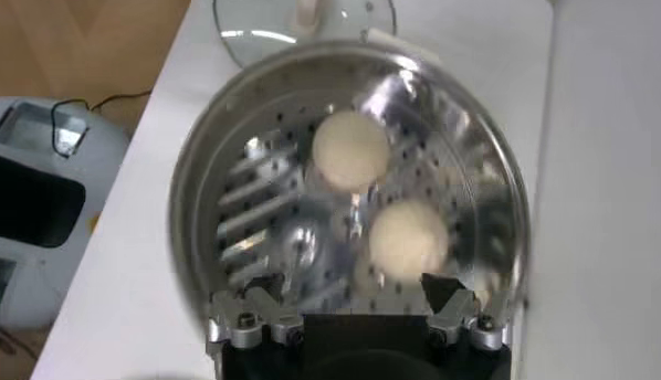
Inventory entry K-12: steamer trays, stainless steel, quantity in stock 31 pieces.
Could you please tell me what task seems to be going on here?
Placing or picking up buns in a steamer
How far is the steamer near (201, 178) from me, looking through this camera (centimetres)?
The estimated depth of the steamer near (201, 178) from the camera is 32.0 cm.
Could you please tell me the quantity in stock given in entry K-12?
Entry K-12 lists 31 pieces in stock.
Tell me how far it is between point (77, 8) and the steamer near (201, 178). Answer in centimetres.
distance from point (77, 8) to the steamer near (201, 178) is roughly 142.4 cm
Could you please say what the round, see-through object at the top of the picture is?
A glass lid
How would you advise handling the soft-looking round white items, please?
Grip them gently to avoid squashing them
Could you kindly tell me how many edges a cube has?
Twelve edges
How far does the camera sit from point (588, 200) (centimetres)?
Point (588, 200) sits 48.1 cm from the camera.
